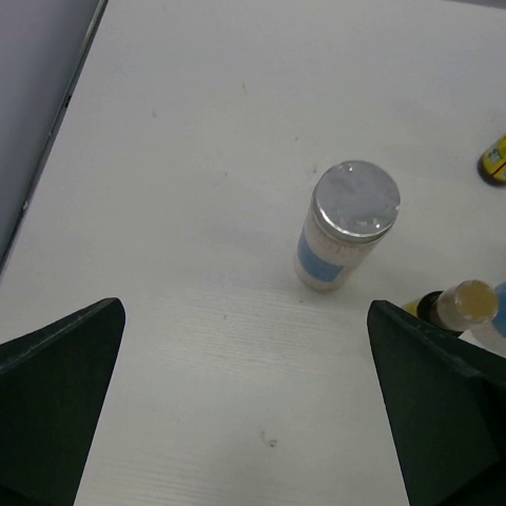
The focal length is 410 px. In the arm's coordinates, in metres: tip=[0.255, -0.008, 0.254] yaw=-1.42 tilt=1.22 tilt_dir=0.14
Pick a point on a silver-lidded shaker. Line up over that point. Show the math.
Silver-lidded shaker: at (345, 224)
Spot straight below the gripper: (247, 366)
Offset right in the picture ~ 0.062 m
Offset up in the picture ~ 0.076 m
Picture right, in the arm's axes = (cos(yaw), sin(yaw)) = (cos(-1.42), sin(-1.42)) = (0.150, -0.989)
Picture up, in the arm's axes = (-sin(yaw), cos(yaw)) = (0.989, 0.150)
Move = offset right * picture right + offset up * picture up = 0.062 * (0.150, -0.989) + 0.076 * (0.989, 0.150) = (0.084, -0.050) m
Target = tip + move = (0.255, -0.008) + (0.084, -0.050) = (0.339, -0.058) m
Length of the move = sqrt(0.084**2 + (-0.050)**2) = 0.098 m
Lined up before moving (within 0.02 m)? 0.098 >= 0.02, so no
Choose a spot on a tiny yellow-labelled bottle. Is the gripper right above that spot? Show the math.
Tiny yellow-labelled bottle: at (461, 304)
Spot straight below the gripper: (247, 366)
Offset right in the picture ~ 0.129 m
Offset up in the picture ~ 0.024 m
Picture right, in the arm's axes = (cos(yaw), sin(yaw)) = (cos(-1.42), sin(-1.42)) = (0.150, -0.989)
Picture up, in the arm's axes = (-sin(yaw), cos(yaw)) = (0.989, 0.150)
Move = offset right * picture right + offset up * picture up = 0.129 * (0.150, -0.989) + 0.024 * (0.989, 0.150) = (0.043, -0.124) m
Target = tip + move = (0.255, -0.008) + (0.043, -0.124) = (0.298, -0.132) m
Length of the move = sqrt(0.043**2 + (-0.124)**2) = 0.131 m
Lined up (within 0.02 m)? 0.131 >= 0.02, so no
